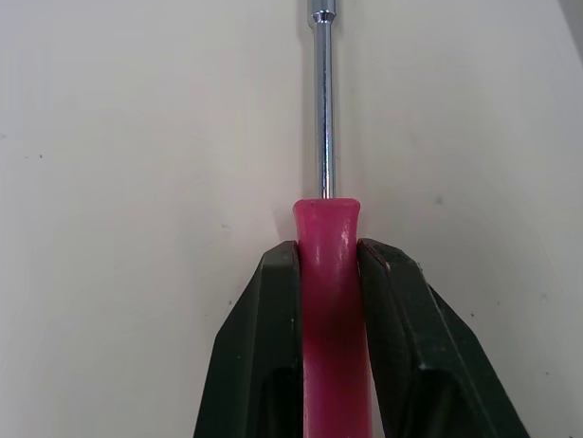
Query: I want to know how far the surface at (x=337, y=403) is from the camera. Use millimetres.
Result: 88 millimetres
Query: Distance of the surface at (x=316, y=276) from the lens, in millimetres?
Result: 90 millimetres
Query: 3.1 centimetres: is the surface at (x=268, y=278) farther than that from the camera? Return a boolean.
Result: True
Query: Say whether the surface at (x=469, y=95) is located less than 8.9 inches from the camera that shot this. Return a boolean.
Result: True
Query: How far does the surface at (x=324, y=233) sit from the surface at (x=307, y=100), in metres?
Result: 0.046 metres
